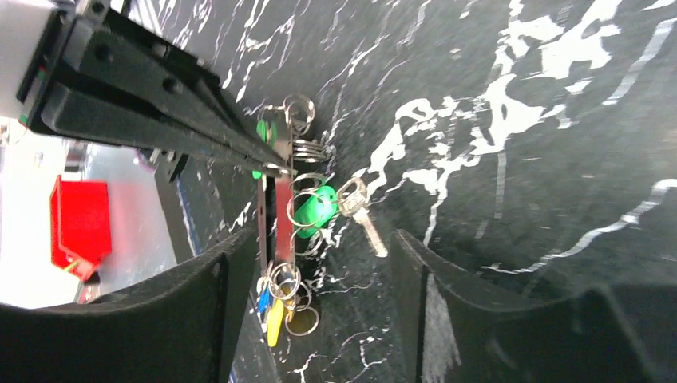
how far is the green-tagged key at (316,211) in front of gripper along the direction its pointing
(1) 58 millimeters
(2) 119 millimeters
(1) 58 millimeters
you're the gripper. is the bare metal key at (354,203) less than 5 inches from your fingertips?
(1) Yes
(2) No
(1) Yes
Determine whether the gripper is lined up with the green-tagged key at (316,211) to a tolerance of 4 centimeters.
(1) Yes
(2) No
(2) No
